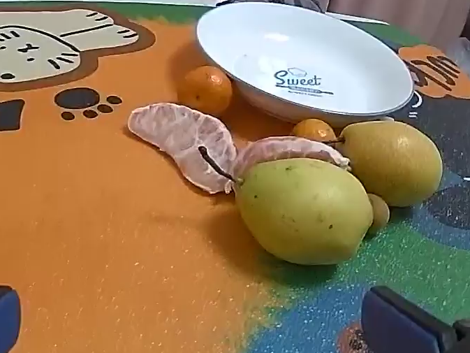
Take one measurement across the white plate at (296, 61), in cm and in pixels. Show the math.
True size ~ 19.8 cm
Opposite edges: (196, 39), (412, 93)
Apparent size = sqrt((412 - 196)**2 + (93 - 39)**2) = 223 px
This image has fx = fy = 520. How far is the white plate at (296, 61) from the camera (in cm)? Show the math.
Distance = focal length * true size / apparent size = 520 * 19.8 / 223 = 46.2 cm
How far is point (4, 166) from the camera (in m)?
0.341
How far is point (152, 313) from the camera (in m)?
0.271
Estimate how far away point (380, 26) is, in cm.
64.9
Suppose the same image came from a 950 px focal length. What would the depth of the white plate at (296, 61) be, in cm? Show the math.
Distance = focal length * true size / apparent size = 950 * 19.8 / 223 = 84.3 cm
